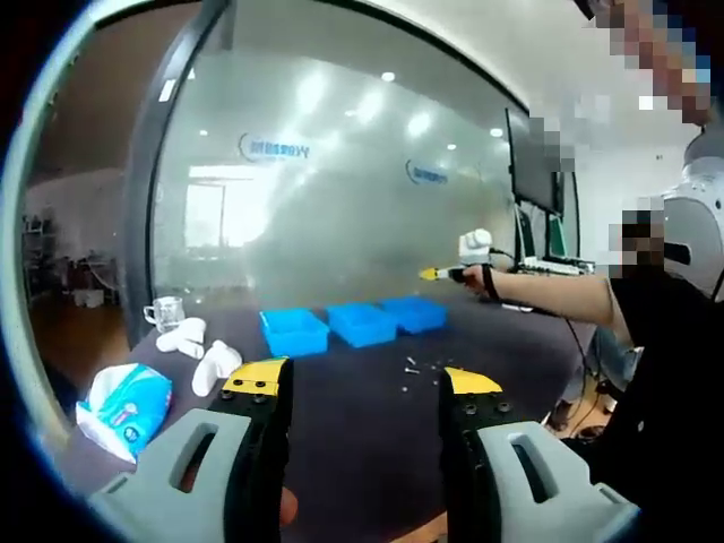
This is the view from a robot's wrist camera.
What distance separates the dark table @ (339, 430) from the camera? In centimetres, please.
23.4
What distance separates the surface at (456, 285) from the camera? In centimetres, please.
114.2
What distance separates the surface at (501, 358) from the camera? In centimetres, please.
40.4
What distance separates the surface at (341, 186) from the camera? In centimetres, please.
79.9
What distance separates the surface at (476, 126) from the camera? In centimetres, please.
115.6
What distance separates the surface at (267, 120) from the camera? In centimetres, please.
64.2
